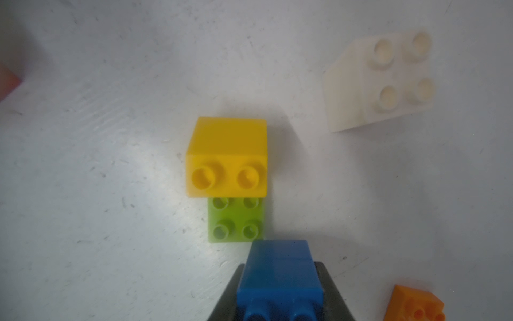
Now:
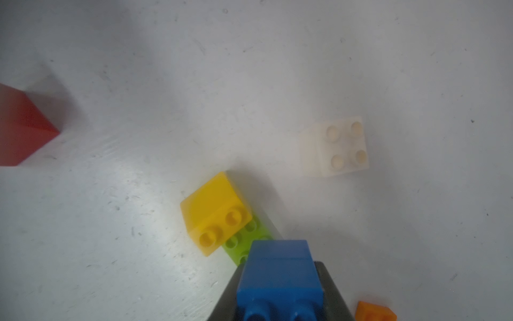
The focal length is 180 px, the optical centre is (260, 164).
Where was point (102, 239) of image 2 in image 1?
[90, 212]
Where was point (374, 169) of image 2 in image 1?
[429, 120]
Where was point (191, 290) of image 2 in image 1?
[197, 270]
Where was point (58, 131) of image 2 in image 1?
[19, 79]
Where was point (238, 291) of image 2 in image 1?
on the gripper
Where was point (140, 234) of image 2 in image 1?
[133, 206]
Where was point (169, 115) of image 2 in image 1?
[154, 54]
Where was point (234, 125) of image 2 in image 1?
[240, 65]
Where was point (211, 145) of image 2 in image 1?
[211, 92]
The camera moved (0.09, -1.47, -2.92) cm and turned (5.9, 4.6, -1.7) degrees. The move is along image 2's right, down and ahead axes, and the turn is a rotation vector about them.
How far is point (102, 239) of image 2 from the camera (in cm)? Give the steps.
In image 1: (90, 212)
Lens distortion: small
With the camera's turn undone = (90, 212) rotated by (-5.9, -4.6, 1.7) degrees = (52, 232)
Disparity in x = 52 - 102 = -50 px
Pixels from centre = 52 - 260 = -208 px
Depth = (focal length * move right - pixels from centre * move ahead) / disparity = (180 * 0.09 - (-208) * (-2.92)) / (-50) = (16.2 - 607.36) / (-50) = -591.16 / (-50) = 11.8 cm
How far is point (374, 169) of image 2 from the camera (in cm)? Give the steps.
In image 1: (429, 120)
Lens distortion: small
With the camera's turn undone = (429, 120) rotated by (-5.9, -4.6, 1.7) degrees = (402, 146)
Disparity in x = 402 - 374 = 28 px
Pixels from centre = 402 - 260 = 142 px
Depth = (focal length * move right - pixels from centre * move ahead) / disparity = (180 * 0.09 - 142 * (-2.92)) / 28 = (16.2 - (-414.64)) / 28 = 430.84 / 28 = 15.4 cm
